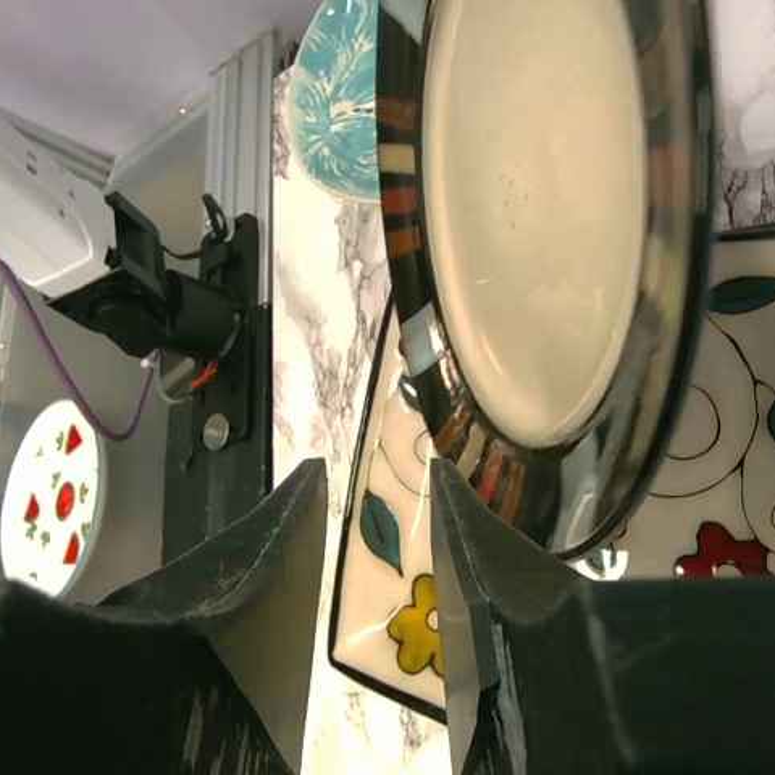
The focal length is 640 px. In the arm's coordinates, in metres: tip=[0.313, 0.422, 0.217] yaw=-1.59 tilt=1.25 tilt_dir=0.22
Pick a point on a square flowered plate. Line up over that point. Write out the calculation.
Square flowered plate: at (759, 485)
Spot straight below the gripper: (634, 527)
Error right in the picture ≈ 0.063 m
Error up in the picture ≈ 0.006 m
Picture right, in the arm's axes = (cos(yaw), sin(yaw)) = (cos(-1.59), sin(-1.59)) = (-0.019, -1.000)
Picture up, in the arm's axes = (-sin(yaw), cos(yaw)) = (1.000, -0.019)
Move = error right × picture right + error up × picture up = 0.063 × (-0.019, -1.000) + 0.006 × (1.000, -0.019) = (0.005, -0.063) m
Goal = tip + move = (0.313, 0.422) + (0.005, -0.063) = (0.318, 0.359) m
Distance to move = √(0.005² + (-0.063)²) = 0.063 m
Already lined up (within 0.02 m)? 0.063 ≥ 0.02, so no
